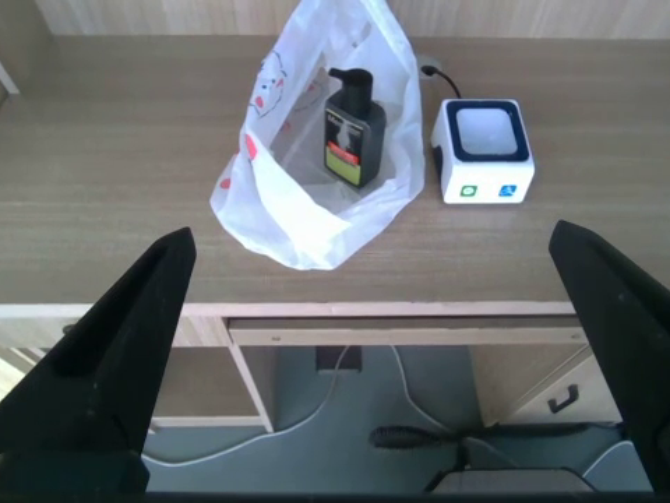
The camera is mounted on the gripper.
1. The spot at pixel [84, 243] is less than 20 centimetres from camera, true?
No
2. Let me know the depth of the spot at pixel [219, 445]. Tell me briefly.
Roughly 98.2 centimetres from the viewpoint.
3. What's farther from the viewpoint: the spot at pixel [588, 130] or the spot at pixel [441, 126]? Answer in a sentence.
The spot at pixel [588, 130] lies farther out.
4. How far from the spot at pixel [339, 150] is the spot at pixel [441, 126]? Tell me briefly.
~11.8 centimetres
5. Please report the distance between the lens and the spot at pixel [94, 81]. Tell me briefly.
Close to 61.8 centimetres.
6. How much distance lies between the spot at pixel [127, 225] and the spot at pixel [588, 130], point to point? Answer in a sentence.
The distance is about 56.6 centimetres.
7. Checking: how far is the spot at pixel [339, 150] from my camera right now? Tell me briefly.
49.2 centimetres, roughly.
